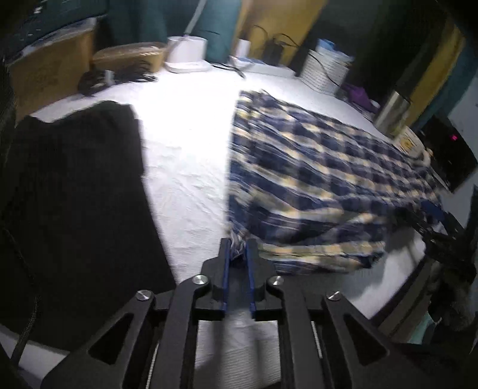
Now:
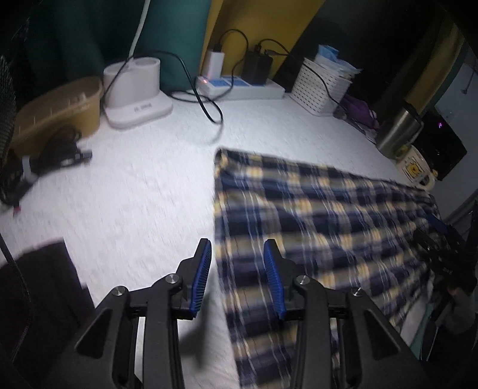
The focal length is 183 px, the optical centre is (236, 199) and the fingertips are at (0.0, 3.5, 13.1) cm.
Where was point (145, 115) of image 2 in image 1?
[193, 68]
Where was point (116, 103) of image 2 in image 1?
[173, 59]
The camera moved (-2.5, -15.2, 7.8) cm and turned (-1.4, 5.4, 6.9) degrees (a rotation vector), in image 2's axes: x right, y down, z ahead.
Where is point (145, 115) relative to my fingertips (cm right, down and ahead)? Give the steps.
In image 1: (193, 68)
Lens distortion: too large to triangulate
Estimated depth ≈ 21.0 cm
Right of the camera ≈ -12.6 cm
Down from the camera ≈ -11.5 cm
Offset = (right, down, depth) - fingertips = (-12.6, -11.5, 21.0) - (0.0, 3.5, 13.1) = (-12.6, -15.0, 7.9) cm
Would closing now pinch that exact spot? no
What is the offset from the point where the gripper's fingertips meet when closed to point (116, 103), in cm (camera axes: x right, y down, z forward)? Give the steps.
In image 1: (173, 59)
Lens distortion: too large to triangulate
Estimated depth ≈ 19.7 cm
Right of the camera ≈ -17.6 cm
Down from the camera ≈ -13.9 cm
Offset = (right, down, depth) - fingertips = (-17.6, -13.9, 19.7) - (0.0, 3.5, 13.1) = (-17.6, -17.4, 6.6) cm
Would closing now pinch that exact spot? no
